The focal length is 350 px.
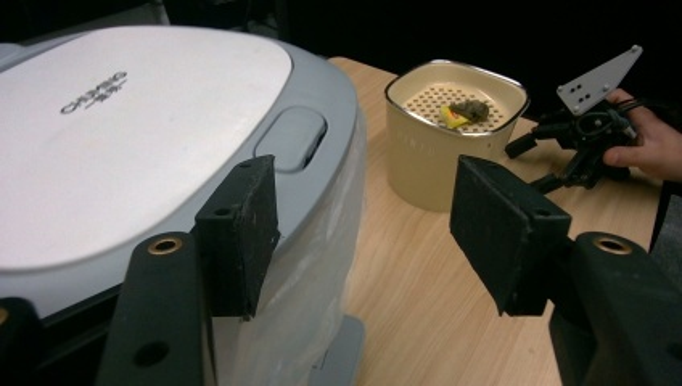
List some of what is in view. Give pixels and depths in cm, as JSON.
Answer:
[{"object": "thin plastic liner", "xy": [322, 266], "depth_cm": 15.0}, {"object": "small dark scrap", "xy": [468, 111], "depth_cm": 38.7}]

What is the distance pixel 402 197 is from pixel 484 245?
14.38 inches

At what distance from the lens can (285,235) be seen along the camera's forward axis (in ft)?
0.326

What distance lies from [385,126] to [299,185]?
466mm

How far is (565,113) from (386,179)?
0.248 metres

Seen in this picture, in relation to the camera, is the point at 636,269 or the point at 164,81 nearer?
the point at 636,269

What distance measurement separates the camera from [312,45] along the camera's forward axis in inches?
63.04

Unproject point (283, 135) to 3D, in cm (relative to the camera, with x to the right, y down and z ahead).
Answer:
(-2.3, -2.3, 14.0)

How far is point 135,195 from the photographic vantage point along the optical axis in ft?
0.383

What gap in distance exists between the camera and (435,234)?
0.417 metres

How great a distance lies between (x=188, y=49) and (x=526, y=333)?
1.201ft

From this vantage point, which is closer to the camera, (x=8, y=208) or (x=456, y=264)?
(x=8, y=208)

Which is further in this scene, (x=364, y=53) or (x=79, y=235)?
(x=364, y=53)

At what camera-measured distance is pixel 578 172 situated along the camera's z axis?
1.340 ft

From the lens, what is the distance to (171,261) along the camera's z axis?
68mm

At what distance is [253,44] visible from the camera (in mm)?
193

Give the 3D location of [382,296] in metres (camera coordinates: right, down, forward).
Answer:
(0.042, 0.107, 0.362)

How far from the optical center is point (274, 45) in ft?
0.632
